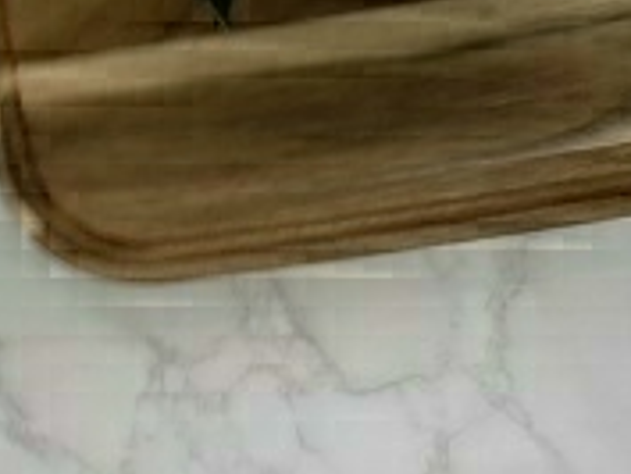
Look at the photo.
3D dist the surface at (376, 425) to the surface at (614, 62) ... 15.9 centimetres
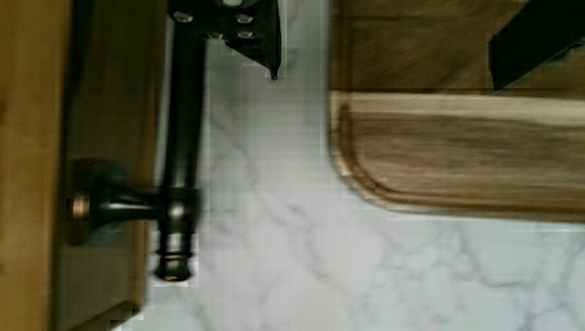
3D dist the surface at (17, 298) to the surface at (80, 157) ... 7.7 centimetres
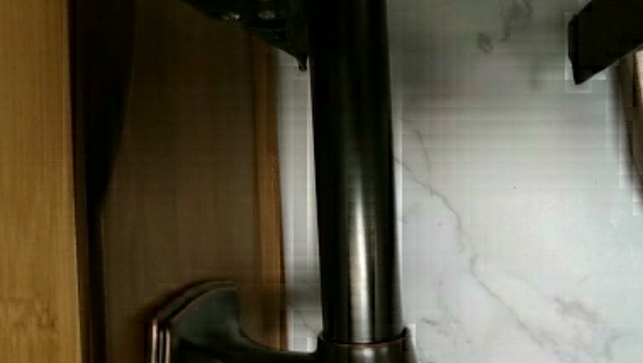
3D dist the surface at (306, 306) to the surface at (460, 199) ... 7.6 centimetres
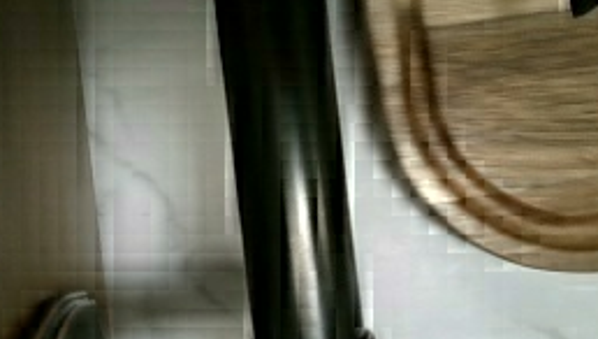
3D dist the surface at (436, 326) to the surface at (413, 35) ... 8.6 centimetres
